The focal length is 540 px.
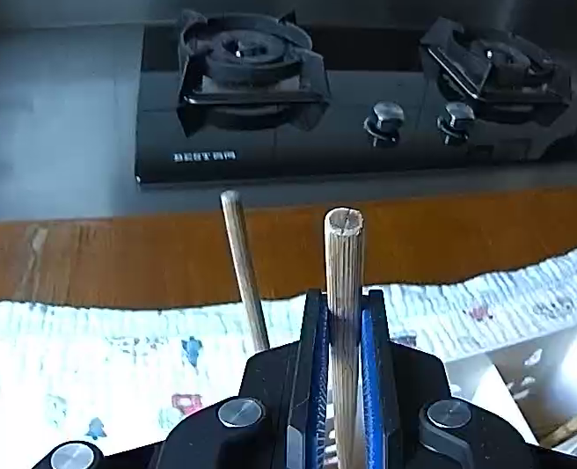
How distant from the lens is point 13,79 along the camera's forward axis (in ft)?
2.316

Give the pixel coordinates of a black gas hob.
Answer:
(376, 103)

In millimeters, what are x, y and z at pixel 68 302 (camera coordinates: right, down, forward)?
(-187, 61, 433)

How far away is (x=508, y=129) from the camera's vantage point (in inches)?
29.31

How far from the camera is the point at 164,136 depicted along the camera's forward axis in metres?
0.636

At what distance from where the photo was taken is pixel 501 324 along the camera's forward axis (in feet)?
1.482

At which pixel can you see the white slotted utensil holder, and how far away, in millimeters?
(570,358), 287 millimeters

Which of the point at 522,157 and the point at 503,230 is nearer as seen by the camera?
the point at 503,230

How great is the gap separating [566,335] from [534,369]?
1.12 inches

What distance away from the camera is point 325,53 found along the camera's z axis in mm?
856

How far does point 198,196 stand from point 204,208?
0.020 metres

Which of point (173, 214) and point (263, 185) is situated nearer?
point (173, 214)

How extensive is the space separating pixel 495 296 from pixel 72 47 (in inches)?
28.25

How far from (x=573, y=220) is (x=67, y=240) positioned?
55.3cm

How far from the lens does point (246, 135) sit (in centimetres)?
65.9

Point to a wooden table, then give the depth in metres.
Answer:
(130, 252), 0.485 metres

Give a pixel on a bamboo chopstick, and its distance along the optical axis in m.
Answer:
(343,270), 0.114 m

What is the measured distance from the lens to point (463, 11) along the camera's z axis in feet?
3.223

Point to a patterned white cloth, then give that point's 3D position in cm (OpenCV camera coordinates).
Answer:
(33, 393), at (-19.2, 12.3, 36.4)

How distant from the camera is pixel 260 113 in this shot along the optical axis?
2.300 feet

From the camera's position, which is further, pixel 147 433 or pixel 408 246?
pixel 408 246

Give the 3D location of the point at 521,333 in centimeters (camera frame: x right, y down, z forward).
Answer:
(20.2, 9.2, 44.3)
